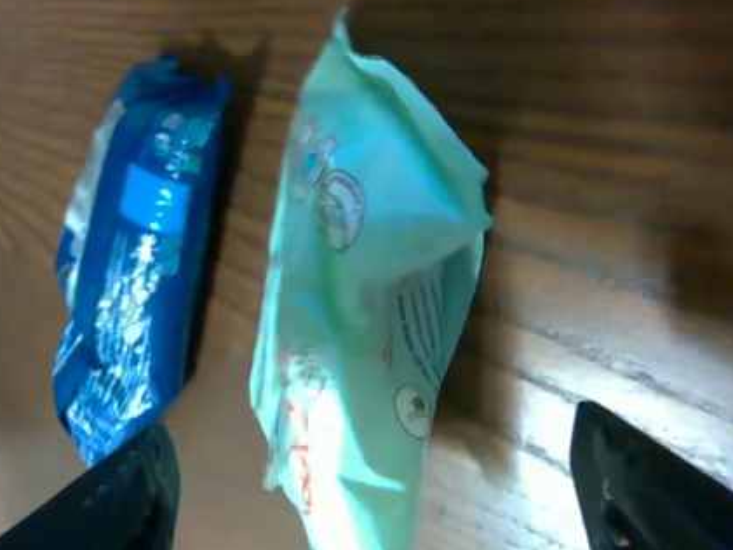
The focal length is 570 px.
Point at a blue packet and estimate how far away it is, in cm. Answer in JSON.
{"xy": [129, 254], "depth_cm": 18.0}
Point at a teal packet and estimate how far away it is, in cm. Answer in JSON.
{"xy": [382, 214], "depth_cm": 9.9}
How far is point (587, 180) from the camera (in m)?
0.117
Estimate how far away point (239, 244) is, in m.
0.193
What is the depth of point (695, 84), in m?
0.103
